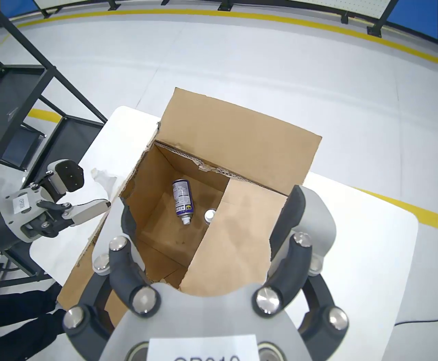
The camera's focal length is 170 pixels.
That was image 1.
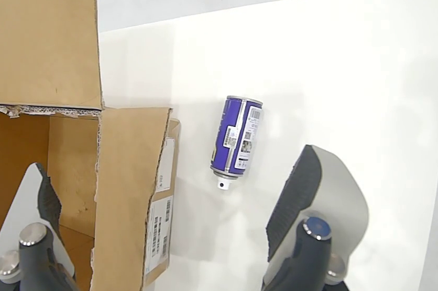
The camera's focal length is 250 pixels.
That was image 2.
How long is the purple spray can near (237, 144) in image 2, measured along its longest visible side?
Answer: Roughly 117 millimeters
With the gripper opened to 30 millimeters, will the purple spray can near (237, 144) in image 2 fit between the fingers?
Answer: No
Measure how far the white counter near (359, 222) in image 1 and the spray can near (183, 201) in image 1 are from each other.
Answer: Roughly 457 millimeters
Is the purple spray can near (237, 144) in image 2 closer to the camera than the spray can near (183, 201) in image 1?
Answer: Yes
